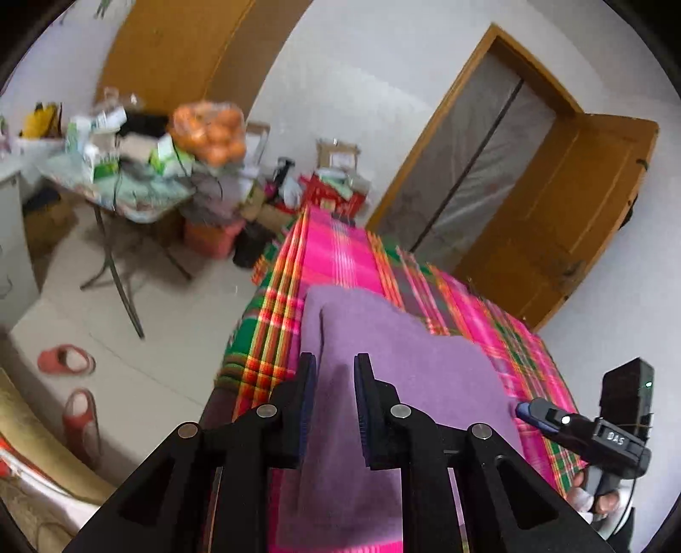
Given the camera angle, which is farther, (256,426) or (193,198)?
(193,198)

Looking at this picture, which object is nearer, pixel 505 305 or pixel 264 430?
pixel 264 430

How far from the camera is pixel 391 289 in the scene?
1.177ft

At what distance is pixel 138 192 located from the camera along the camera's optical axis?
17.77 inches

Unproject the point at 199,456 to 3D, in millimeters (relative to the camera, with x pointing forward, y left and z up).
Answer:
(56, 40, -46)

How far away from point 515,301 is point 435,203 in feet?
2.989

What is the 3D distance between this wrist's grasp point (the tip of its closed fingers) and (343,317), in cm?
6.0

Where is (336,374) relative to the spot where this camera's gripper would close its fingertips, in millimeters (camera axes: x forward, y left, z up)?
(18, 1, -13)

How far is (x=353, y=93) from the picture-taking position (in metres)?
1.129

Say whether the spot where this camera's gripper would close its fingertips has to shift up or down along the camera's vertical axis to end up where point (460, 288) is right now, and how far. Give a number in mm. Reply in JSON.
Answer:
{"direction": "up", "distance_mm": 45}

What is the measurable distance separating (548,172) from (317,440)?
74.92 inches

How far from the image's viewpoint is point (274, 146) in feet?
4.349

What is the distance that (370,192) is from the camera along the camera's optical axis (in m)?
1.445

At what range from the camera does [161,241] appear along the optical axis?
108.0 cm

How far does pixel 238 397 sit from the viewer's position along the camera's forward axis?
15.3cm

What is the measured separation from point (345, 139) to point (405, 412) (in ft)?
4.926

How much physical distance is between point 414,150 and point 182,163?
1198 mm

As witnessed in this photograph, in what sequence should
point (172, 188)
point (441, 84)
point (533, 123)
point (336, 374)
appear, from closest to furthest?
1. point (336, 374)
2. point (172, 188)
3. point (441, 84)
4. point (533, 123)

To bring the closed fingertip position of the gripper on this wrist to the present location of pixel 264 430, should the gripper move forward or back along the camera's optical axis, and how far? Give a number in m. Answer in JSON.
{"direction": "back", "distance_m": 0.062}

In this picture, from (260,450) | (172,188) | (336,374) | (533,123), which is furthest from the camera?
(533,123)

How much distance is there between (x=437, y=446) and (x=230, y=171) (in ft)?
3.089

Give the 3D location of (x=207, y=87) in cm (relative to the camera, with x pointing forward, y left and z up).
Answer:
(69.7, 51.5, 80.6)

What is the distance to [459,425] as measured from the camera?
16.7cm

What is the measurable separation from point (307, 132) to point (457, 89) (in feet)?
2.960

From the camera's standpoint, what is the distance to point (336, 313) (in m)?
0.189

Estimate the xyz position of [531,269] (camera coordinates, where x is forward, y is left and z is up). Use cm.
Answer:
(109.8, -100.1, 12.3)

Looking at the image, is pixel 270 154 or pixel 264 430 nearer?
pixel 264 430
